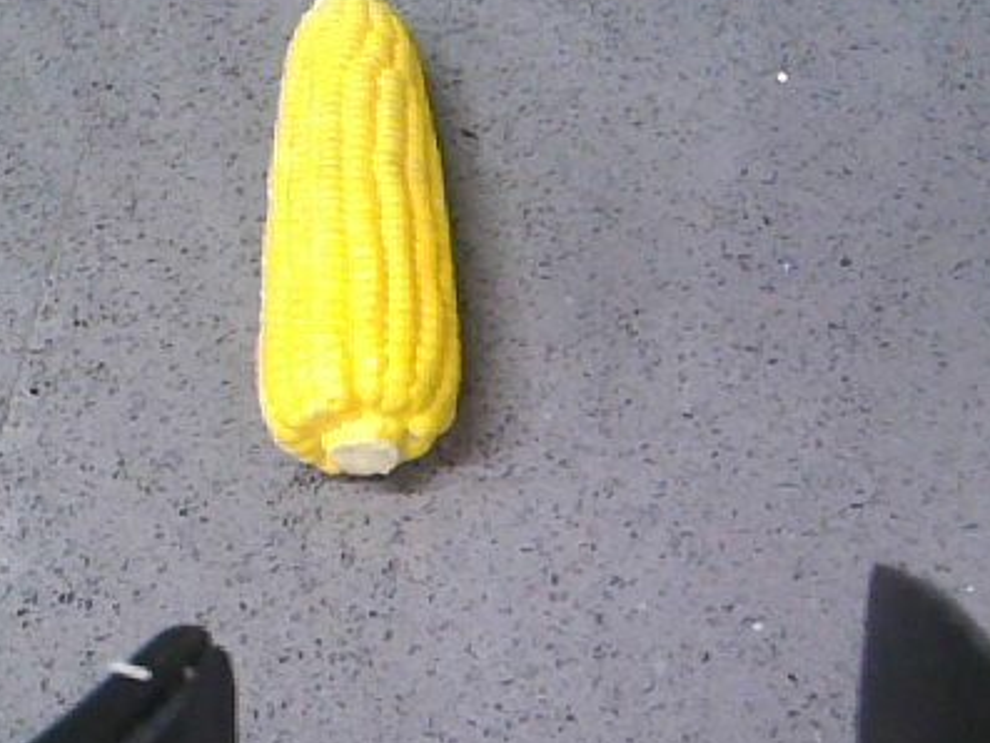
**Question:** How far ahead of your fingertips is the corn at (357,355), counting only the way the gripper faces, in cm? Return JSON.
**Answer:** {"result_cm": 18.1}

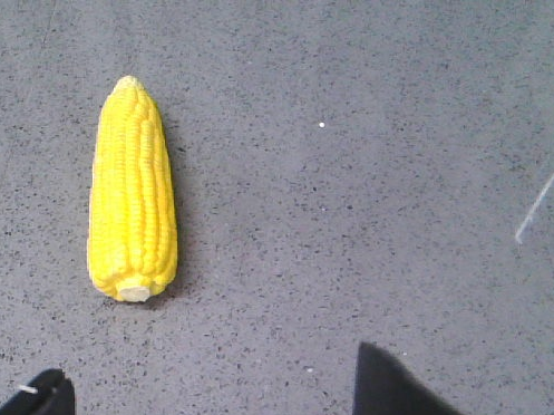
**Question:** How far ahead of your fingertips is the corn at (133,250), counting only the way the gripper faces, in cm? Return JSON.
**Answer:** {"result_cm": 18.0}

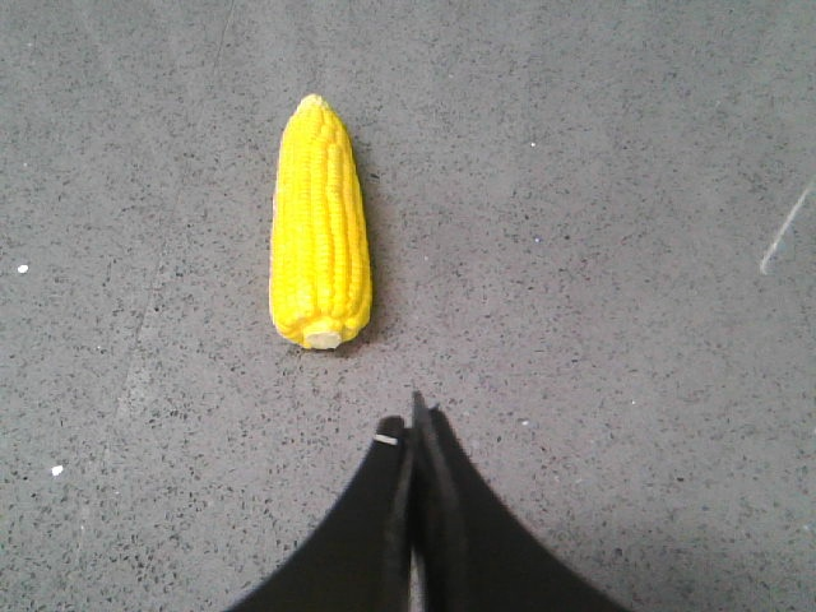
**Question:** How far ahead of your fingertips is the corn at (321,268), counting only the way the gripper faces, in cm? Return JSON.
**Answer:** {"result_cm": 19.1}

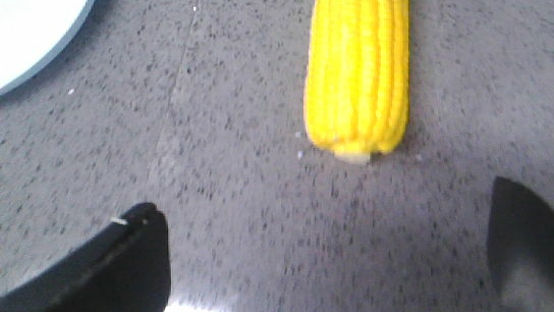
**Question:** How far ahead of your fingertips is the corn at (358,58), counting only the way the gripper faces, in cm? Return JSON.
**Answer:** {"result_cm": 13.1}

